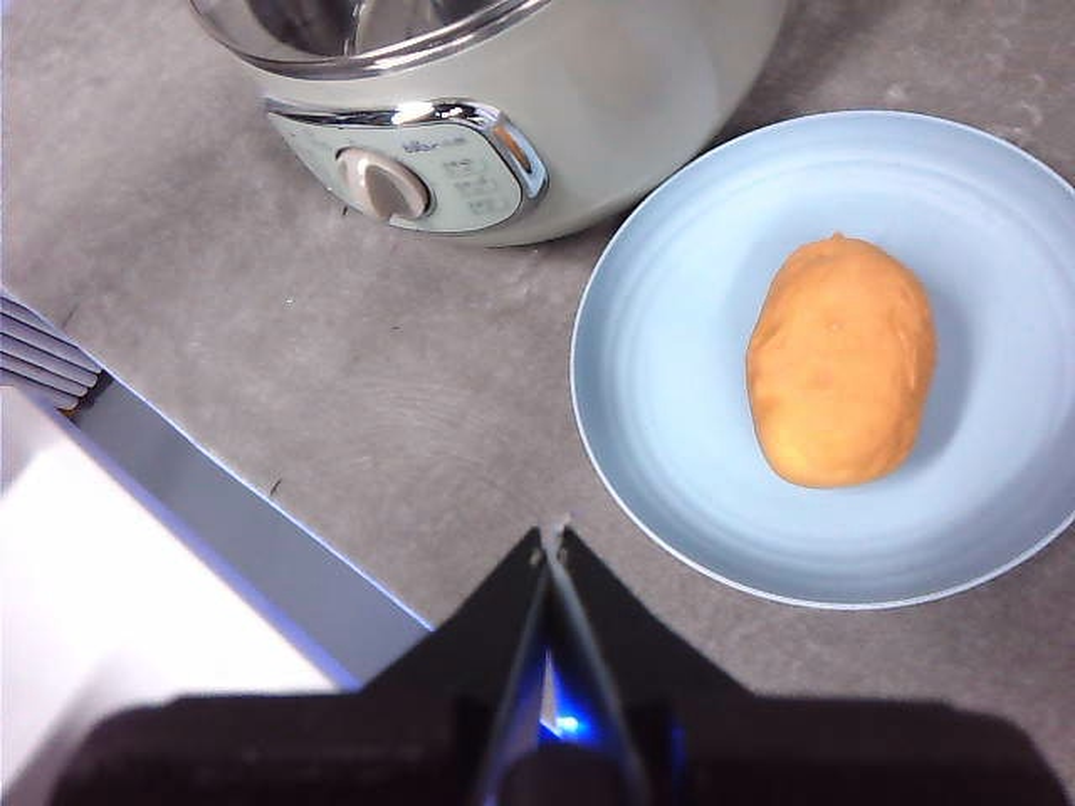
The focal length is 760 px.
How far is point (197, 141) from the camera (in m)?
0.50
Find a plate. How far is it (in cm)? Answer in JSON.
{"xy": [672, 387], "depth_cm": 32.2}
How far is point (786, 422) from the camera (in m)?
0.25
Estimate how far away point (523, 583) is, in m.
0.11
